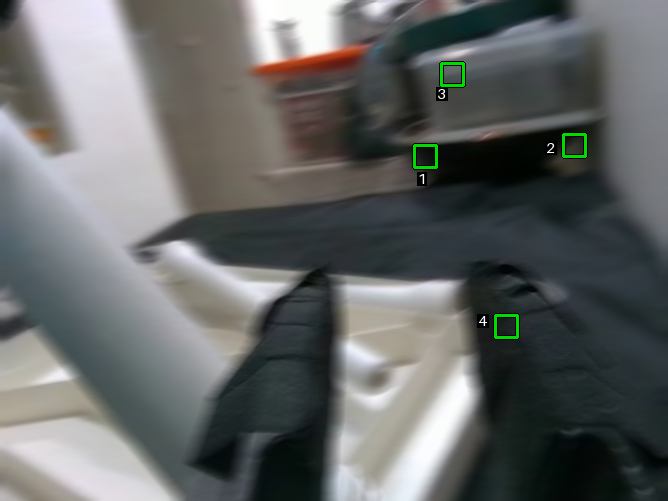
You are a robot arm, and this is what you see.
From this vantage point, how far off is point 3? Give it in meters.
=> 0.823 metres
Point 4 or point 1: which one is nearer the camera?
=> point 4
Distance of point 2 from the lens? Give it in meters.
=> 0.799 metres
